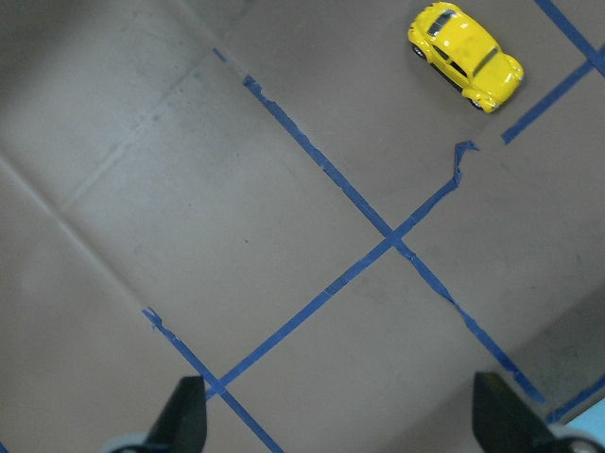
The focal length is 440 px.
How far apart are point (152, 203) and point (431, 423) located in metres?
0.362

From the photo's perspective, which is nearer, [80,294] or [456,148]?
[456,148]

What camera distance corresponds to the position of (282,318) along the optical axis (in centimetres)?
44.7

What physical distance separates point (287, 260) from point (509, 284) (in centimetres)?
21.5

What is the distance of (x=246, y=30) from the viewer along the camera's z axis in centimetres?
41.5

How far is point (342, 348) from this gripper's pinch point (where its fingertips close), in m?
0.293

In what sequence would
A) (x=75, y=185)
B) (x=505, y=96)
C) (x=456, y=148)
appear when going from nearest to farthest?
(x=505, y=96)
(x=456, y=148)
(x=75, y=185)

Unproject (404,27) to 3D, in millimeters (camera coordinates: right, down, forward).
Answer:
(88, -181, 402)

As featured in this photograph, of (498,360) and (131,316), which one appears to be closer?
(498,360)

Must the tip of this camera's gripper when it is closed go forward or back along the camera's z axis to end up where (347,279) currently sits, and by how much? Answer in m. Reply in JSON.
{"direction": "forward", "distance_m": 0.275}

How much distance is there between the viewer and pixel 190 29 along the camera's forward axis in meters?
0.420

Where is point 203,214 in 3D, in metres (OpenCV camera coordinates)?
(-0.106, -0.009, 0.442)

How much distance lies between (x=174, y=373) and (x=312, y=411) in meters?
0.152

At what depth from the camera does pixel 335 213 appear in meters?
0.428

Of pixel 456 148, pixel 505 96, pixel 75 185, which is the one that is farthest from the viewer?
pixel 75 185

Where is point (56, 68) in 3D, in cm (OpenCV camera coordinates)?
(-25.4, -15.7, 43.9)

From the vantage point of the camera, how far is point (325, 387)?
17.75 inches

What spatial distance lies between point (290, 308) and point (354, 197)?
0.425ft

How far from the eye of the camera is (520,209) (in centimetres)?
40.9

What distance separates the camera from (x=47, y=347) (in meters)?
0.479

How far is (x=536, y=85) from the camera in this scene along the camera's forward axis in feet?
1.299

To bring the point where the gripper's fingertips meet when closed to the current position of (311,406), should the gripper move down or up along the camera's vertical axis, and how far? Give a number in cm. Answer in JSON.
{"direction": "down", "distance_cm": 13.1}

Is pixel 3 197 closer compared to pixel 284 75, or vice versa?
pixel 284 75

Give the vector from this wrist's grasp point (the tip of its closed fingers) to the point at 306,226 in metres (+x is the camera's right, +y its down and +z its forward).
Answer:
(-0.012, -0.058, 0.273)

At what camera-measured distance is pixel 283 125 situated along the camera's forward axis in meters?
0.422

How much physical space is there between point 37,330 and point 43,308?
1.11 inches

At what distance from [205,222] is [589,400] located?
417 mm
